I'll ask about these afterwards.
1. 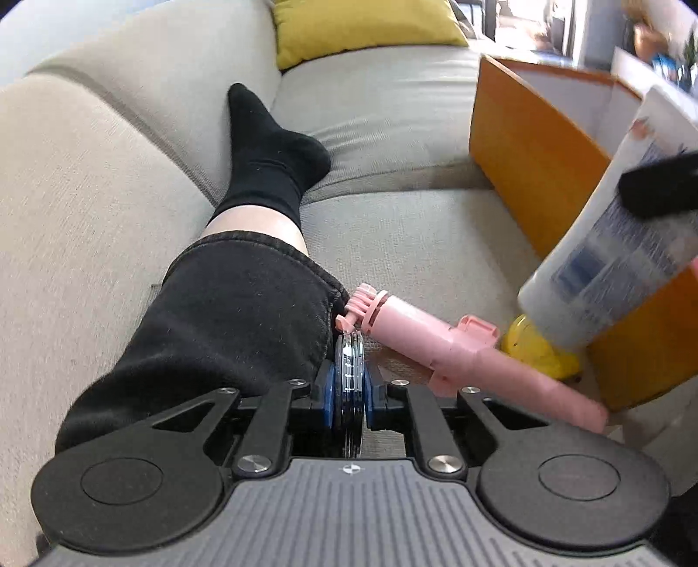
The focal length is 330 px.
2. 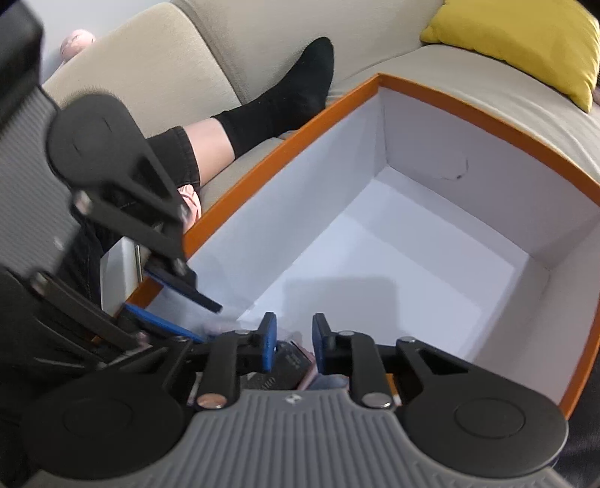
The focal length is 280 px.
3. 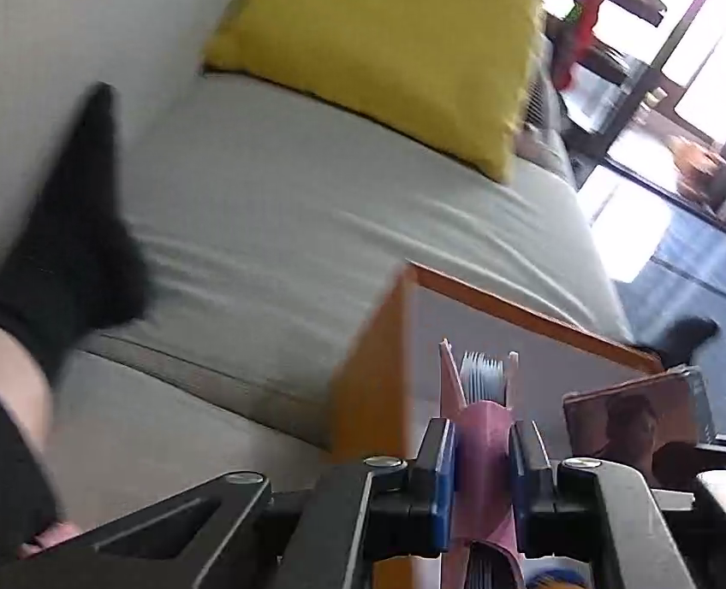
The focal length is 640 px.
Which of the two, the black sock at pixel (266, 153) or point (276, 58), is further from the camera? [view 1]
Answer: Looks like point (276, 58).
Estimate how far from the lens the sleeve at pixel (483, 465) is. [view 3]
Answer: That's 12.3 cm.
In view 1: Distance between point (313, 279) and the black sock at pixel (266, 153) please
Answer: roughly 18.0 cm
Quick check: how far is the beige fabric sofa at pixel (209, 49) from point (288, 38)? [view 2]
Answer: They're about 14.0 cm apart.
